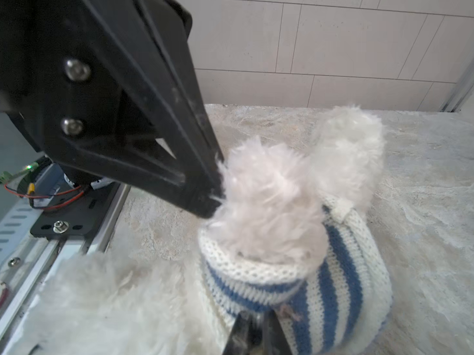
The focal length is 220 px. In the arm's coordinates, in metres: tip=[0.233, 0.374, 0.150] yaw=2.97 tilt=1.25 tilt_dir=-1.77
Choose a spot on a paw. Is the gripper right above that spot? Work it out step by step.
Paw: pixel (268, 205)
Going straight down, the gripper lands at: (248, 324)
Error right in the picture: about 0.002 m
Error up in the picture: about 0.018 m
Picture right, in the arm's axes = (cos(yaw), sin(yaw)) = (cos(2.97), sin(2.97)) = (-0.985, 0.171)
Picture up, in the arm's axes = (-sin(yaw), cos(yaw)) = (-0.171, -0.985)
Move = error right * picture right + error up * picture up = 0.002 * (-0.985, 0.171) + 0.018 * (-0.171, -0.985) = (-0.005, -0.017) m
Goal = tip + move = (0.233, 0.374) + (-0.005, -0.017) = (0.228, 0.357) m
Distance to move = sqrt((-0.005)^2 + (-0.017)^2) = 0.018 m
Lined up (within 0.02 m)? 0.018 < 0.02, so yes
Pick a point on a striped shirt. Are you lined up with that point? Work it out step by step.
Striped shirt: pixel (339, 275)
Going straight down, the gripper lands at: (248, 324)
Error right in the picture: about 0.045 m
Error up in the picture: about 0.020 m
Picture right, in the arm's axes = (cos(yaw), sin(yaw)) = (cos(2.97), sin(2.97)) = (-0.985, 0.171)
Picture up, in the arm's axes = (-sin(yaw), cos(yaw)) = (-0.171, -0.985)
Move = error right * picture right + error up * picture up = 0.045 * (-0.985, 0.171) + 0.020 * (-0.171, -0.985) = (-0.048, -0.012) m
Goal = tip + move = (0.233, 0.374) + (-0.048, -0.012) = (0.185, 0.362) m
Distance to move = sqrt((-0.048)^2 + (-0.012)^2) = 0.049 m
Lined up (within 0.02 m)? 0.049 >= 0.02, so no
